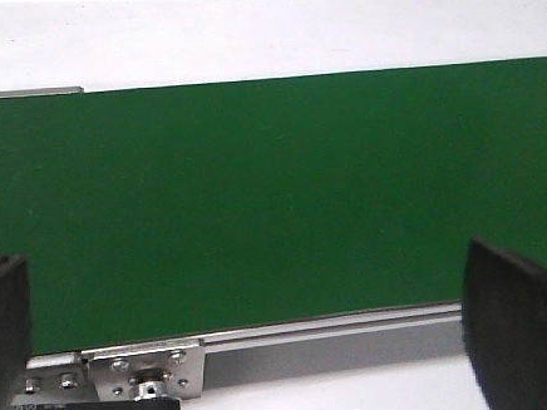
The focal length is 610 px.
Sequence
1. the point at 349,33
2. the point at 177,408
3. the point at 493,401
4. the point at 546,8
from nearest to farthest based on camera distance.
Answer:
1. the point at 493,401
2. the point at 177,408
3. the point at 349,33
4. the point at 546,8

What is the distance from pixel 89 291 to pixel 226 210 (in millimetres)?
75

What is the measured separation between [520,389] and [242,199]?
0.731 feet

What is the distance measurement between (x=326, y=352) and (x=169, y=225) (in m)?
0.113

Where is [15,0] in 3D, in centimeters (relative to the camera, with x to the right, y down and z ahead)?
(-20.7, -16.4, 47.6)

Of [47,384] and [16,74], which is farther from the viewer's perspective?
[16,74]

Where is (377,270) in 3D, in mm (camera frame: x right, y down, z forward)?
(48, 30, 294)

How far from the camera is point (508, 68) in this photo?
14.91 inches

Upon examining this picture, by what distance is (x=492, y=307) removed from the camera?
102 millimetres

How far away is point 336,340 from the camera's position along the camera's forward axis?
1.136ft

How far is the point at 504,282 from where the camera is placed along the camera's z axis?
0.099m

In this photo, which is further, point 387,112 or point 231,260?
point 387,112

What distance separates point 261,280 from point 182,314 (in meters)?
0.039

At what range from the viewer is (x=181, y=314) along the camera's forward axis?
274 millimetres

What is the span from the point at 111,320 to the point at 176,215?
0.197 feet

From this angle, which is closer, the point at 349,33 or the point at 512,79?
the point at 512,79

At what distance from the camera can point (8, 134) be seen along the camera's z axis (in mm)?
320

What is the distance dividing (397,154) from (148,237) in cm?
13.9

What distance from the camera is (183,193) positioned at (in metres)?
0.310

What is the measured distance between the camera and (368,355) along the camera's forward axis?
34.4 centimetres

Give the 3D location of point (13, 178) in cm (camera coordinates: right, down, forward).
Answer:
(-13.2, -1.3, 30.7)

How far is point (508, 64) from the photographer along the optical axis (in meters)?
0.380

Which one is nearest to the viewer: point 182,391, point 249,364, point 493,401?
point 493,401
